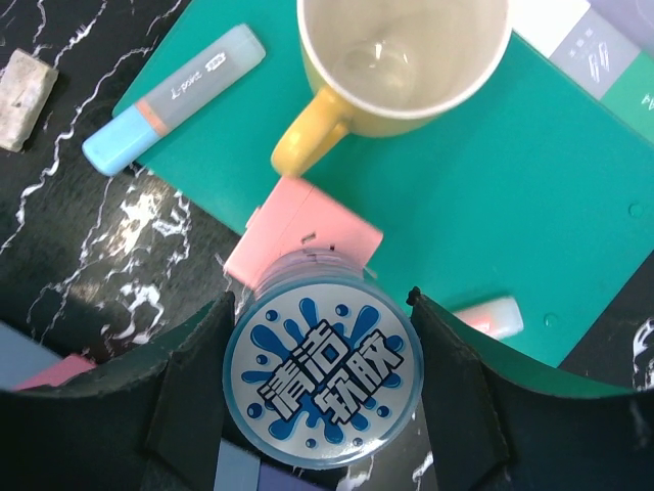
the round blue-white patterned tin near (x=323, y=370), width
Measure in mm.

I'd put it at 61 mm.

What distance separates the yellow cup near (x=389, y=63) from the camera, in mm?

Approximately 240 mm.

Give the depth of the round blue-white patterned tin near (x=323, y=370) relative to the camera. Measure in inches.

Somewhere near 4.9 in.

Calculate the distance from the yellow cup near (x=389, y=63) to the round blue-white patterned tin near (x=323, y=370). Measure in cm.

About 19.3 cm apart.

